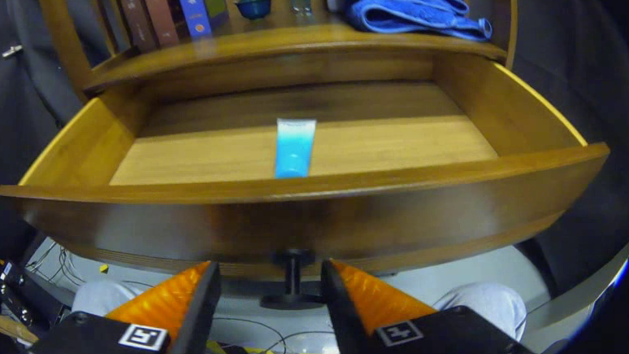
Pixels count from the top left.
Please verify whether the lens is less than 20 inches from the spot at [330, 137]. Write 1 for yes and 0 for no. 1
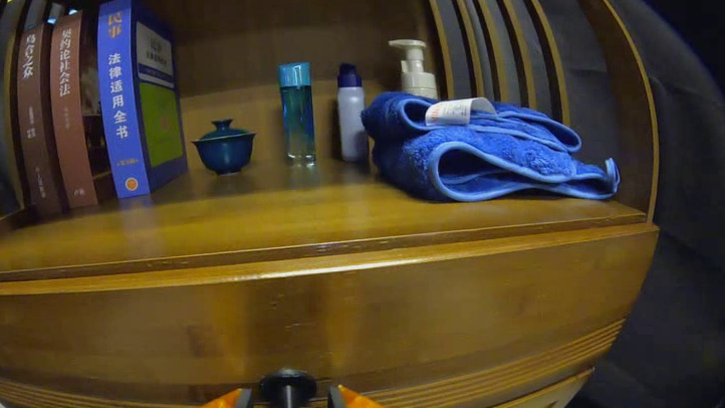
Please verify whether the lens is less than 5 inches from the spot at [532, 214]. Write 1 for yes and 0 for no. 0
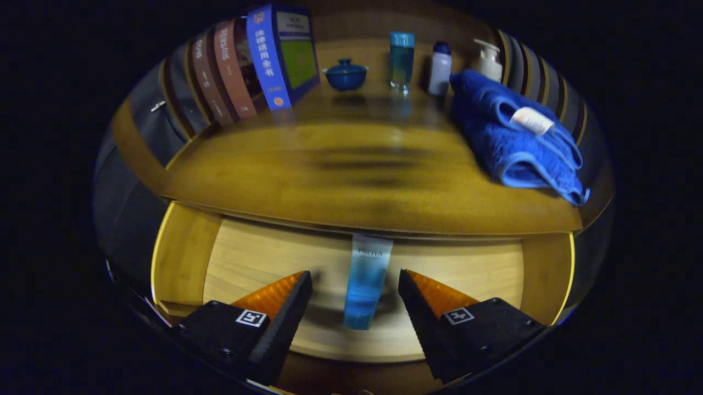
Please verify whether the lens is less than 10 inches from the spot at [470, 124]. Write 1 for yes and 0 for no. 1
